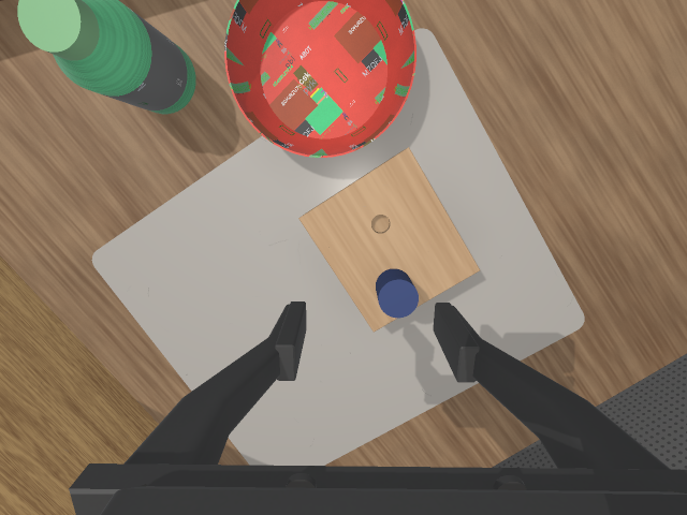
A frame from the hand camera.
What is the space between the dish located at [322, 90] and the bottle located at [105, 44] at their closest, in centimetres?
around 3.4 centimeters
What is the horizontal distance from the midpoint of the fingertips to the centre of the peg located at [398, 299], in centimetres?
around 3.0 centimeters
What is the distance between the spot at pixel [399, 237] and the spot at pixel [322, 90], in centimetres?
around 12.2 centimeters
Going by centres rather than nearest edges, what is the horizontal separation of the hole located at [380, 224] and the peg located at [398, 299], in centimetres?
around 4.5 centimeters
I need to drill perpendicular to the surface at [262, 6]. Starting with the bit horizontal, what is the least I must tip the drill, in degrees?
around 27 deg
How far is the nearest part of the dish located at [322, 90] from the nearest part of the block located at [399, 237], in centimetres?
around 1.6 centimeters
